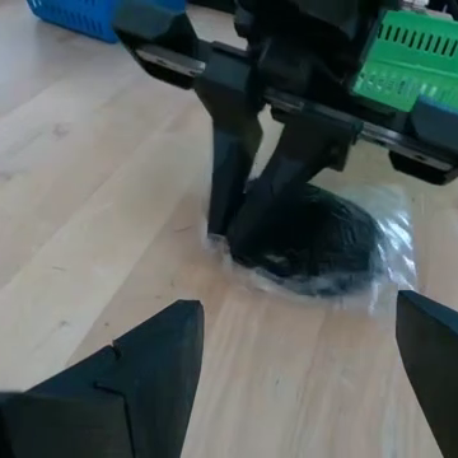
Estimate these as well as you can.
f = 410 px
Do I correct left or right to get aligned with the wrapped disc near (x=313, y=242)?
Answer: Right.
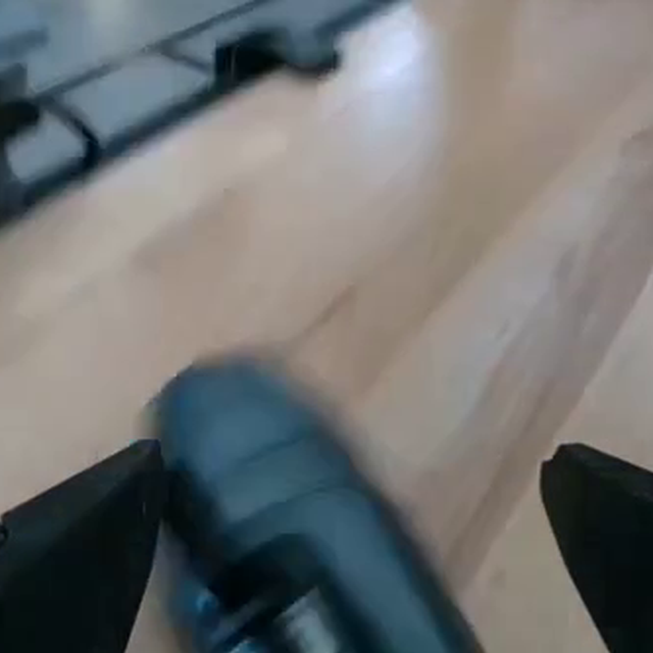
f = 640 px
Do I correct left or right to get aligned with the dark grey oblong bottle near (x=287, y=559)?
Answer: Left.
